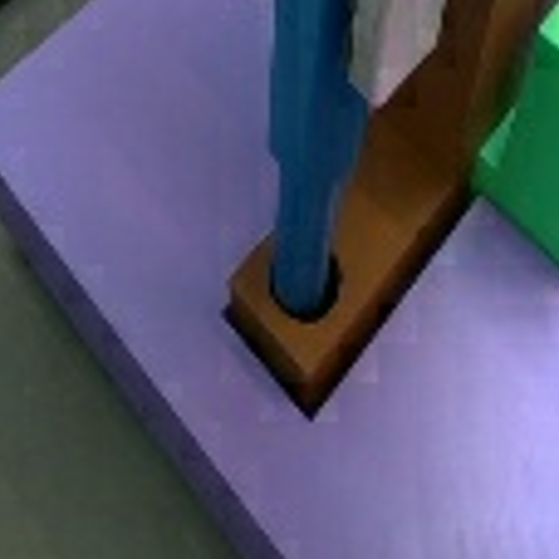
viewer distance to pixel (95, 536):
247 millimetres.
pixel (51, 375) depth value:
267 millimetres.
Euclidean pixel (311, 90)–pixel (512, 31):
65 millimetres.
farther object (pixel (355, 110) | pixel (546, 556)):
Pixel (546, 556).
pixel (512, 31) depth from viewpoint:
188 millimetres.
greater camera distance (pixel (448, 556), pixel (311, 90)):
Pixel (448, 556).
distance pixel (448, 556) to pixel (51, 375):
143 millimetres.
